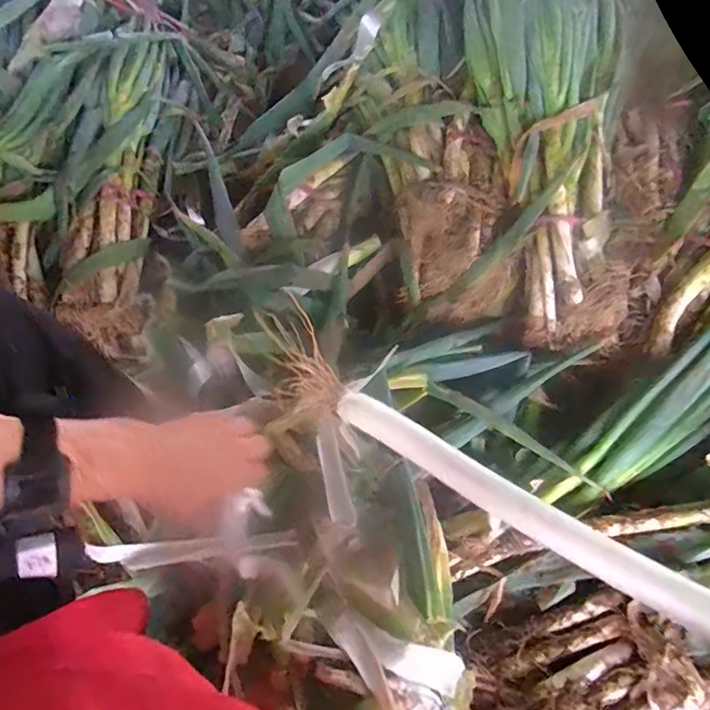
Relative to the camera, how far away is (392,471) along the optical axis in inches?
26.29

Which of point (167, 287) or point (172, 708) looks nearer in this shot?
point (172, 708)

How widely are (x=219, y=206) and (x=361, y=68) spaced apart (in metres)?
0.396

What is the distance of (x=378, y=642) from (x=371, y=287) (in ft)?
1.768

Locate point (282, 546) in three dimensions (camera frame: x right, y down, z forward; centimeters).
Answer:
(-9.0, 23.3, 62.7)

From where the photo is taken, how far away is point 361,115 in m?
1.008

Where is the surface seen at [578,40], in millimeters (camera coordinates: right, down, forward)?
(360, -509, 822)

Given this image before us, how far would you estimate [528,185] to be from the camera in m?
0.849

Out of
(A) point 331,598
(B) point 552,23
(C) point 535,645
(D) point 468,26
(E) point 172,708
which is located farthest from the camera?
(D) point 468,26

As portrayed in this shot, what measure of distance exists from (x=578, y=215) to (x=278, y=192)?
0.514 m

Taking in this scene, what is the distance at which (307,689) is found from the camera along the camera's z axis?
0.595 meters

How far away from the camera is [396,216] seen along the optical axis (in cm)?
92.7

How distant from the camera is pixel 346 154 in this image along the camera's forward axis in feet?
3.217

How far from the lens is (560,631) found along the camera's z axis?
68.6cm

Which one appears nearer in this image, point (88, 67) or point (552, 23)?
point (552, 23)

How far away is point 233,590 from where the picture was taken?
2.061 ft

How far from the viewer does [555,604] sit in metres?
0.705

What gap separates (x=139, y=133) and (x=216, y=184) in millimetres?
182

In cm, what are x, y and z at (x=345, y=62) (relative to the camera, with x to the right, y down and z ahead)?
(-2.1, -60.1, 102.9)

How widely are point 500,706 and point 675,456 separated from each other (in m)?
0.423

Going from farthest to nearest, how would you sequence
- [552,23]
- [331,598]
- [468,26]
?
[468,26] → [552,23] → [331,598]

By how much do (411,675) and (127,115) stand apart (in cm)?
106.4

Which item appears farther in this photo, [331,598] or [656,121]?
[656,121]
